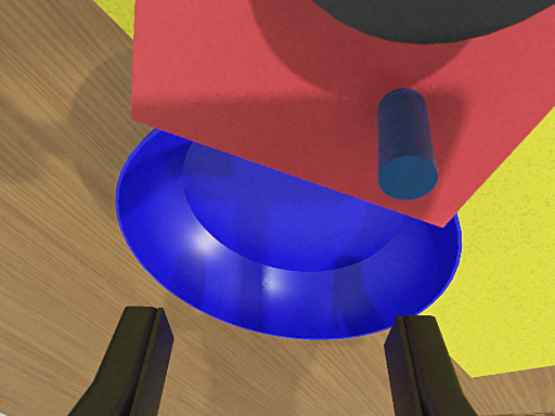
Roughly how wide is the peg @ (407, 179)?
8 mm
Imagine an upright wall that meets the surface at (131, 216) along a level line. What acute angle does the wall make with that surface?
12°
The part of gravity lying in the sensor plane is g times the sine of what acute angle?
45°
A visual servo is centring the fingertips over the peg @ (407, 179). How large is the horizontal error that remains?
74 mm
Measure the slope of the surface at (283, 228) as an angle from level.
0°
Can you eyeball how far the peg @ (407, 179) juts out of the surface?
19 mm
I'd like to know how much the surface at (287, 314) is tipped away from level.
70°
